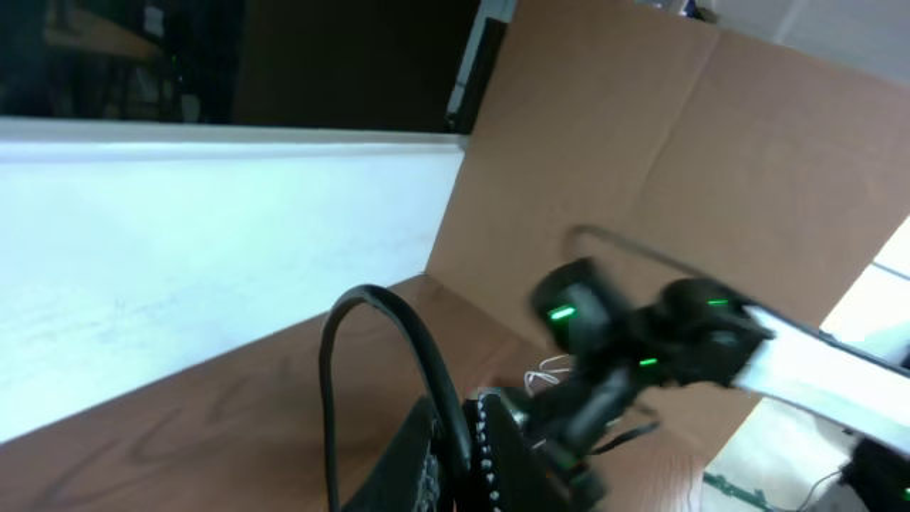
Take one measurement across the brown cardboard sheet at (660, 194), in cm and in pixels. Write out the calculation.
True size ~ 80.0 cm
Edges: (471, 139), (871, 257)
Size in the image = sqrt((871 - 471)**2 + (257 - 139)**2) = 417 px
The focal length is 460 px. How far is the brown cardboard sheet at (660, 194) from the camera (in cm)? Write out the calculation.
Distance from the camera = focal length * true size / size in the image = 460 * 80.0 / 417 = 88.2 cm
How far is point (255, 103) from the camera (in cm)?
79.3
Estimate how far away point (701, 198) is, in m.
0.89
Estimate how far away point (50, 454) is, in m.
0.55
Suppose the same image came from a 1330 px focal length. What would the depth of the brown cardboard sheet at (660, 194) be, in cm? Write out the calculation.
Distance from the camera = focal length * true size / size in the image = 1330 * 80.0 / 417 = 255.2 cm
